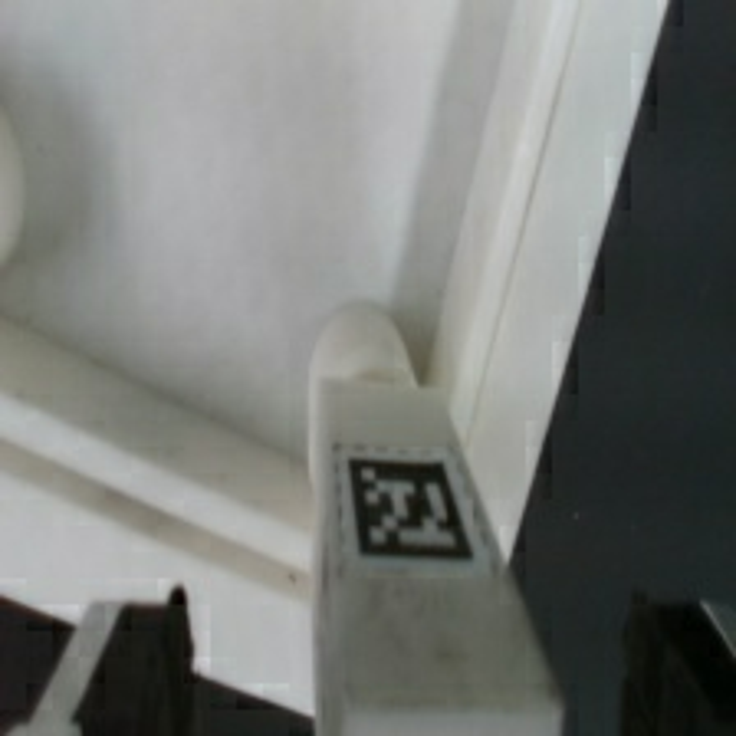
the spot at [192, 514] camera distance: 13 centimetres
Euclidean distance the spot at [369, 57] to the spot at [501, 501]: 8 centimetres
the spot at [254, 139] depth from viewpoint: 14 centimetres
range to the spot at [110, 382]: 14 centimetres
